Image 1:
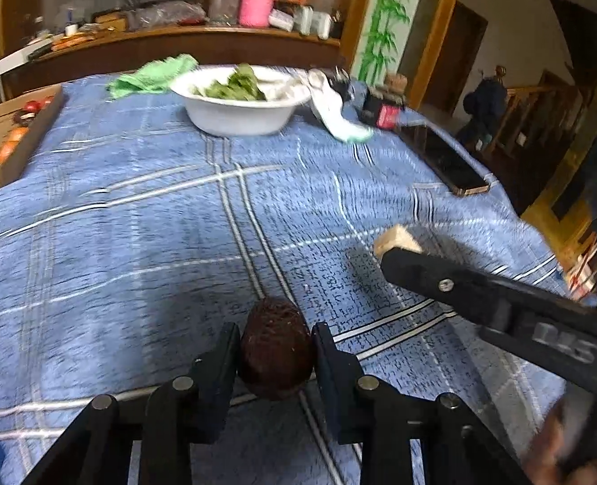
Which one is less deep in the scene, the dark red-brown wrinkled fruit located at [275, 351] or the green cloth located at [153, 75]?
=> the dark red-brown wrinkled fruit
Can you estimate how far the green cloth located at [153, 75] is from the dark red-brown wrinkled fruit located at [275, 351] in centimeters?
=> 45 centimetres
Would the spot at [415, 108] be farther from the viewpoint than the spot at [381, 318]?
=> yep
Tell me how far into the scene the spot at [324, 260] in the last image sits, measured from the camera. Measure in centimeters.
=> 18 centimetres
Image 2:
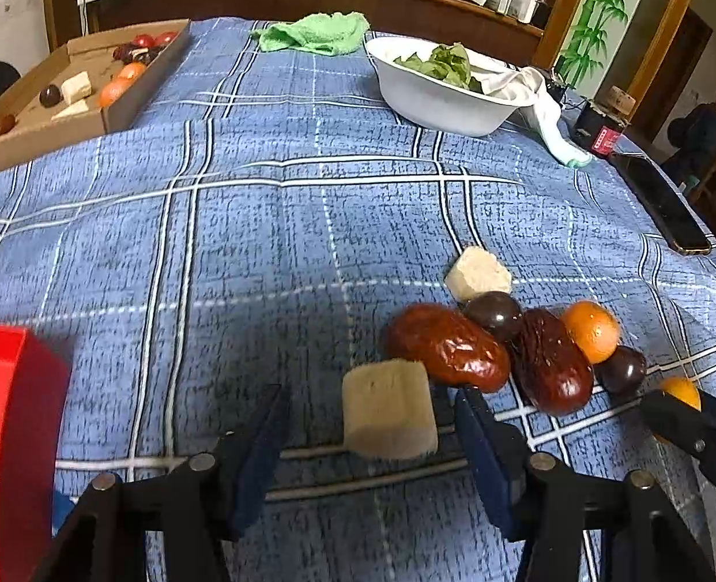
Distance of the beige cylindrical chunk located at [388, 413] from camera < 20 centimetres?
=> yep
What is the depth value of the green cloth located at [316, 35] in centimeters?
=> 35 centimetres
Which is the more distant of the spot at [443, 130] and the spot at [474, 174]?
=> the spot at [443, 130]
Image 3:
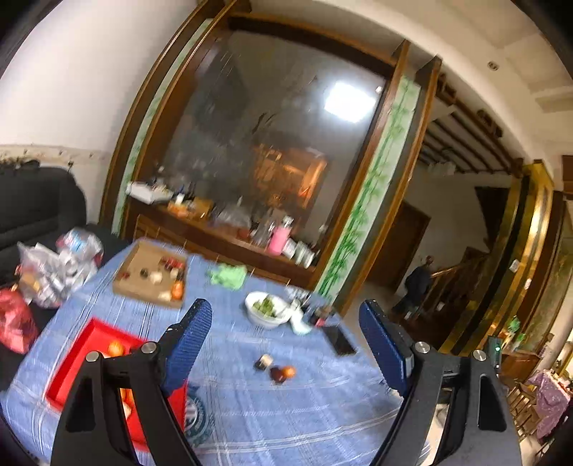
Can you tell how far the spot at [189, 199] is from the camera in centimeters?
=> 120 centimetres
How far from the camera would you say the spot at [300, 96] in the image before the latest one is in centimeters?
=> 27 centimetres
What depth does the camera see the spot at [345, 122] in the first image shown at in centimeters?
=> 33 centimetres
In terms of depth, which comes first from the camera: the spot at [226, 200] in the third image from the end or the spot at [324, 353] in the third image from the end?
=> the spot at [324, 353] in the third image from the end
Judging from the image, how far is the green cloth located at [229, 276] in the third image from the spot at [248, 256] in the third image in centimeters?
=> 30 centimetres
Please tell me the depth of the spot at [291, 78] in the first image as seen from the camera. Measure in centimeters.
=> 28 centimetres
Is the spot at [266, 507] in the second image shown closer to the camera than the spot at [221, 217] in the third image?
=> yep
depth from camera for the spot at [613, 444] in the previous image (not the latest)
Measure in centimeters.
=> 13 centimetres
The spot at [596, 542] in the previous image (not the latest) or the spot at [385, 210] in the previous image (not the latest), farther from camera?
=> the spot at [385, 210] in the previous image (not the latest)
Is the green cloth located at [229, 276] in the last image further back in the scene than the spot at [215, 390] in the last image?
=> yep
